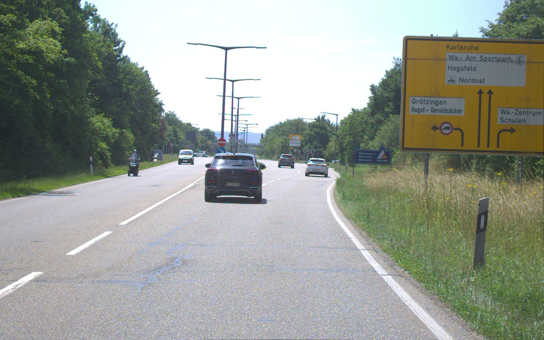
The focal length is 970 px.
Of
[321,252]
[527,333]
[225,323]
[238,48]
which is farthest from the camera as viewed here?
[238,48]

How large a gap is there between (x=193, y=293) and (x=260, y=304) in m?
0.94

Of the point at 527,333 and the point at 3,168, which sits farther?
the point at 3,168

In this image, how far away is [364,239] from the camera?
17.7 meters

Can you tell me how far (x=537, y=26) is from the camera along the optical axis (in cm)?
7165

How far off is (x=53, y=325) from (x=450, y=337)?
134 inches

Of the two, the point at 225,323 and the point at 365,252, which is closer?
the point at 225,323

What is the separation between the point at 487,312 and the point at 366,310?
1.23 m

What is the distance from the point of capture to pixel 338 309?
9694mm

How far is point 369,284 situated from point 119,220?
10.4 m

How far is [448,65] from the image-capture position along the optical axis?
1032 inches

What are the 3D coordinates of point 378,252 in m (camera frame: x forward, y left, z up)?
(15.47, -1.74, -1.36)

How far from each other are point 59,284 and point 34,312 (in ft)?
6.39

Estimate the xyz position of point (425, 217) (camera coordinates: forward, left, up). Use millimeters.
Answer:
(22523, -3601, -1165)

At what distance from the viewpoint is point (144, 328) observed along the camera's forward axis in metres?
8.47

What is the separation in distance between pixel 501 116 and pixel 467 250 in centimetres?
1227

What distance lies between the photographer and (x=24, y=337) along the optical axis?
25.9 feet

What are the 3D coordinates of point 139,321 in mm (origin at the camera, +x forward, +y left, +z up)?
(8800, 1186, -1391)

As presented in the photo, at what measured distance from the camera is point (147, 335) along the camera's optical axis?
818cm

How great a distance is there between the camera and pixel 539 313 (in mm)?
8918

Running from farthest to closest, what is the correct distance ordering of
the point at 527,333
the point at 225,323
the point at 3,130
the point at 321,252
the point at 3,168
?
the point at 3,130 → the point at 3,168 → the point at 321,252 → the point at 225,323 → the point at 527,333

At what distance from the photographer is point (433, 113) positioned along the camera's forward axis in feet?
86.3

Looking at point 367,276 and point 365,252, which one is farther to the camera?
point 365,252
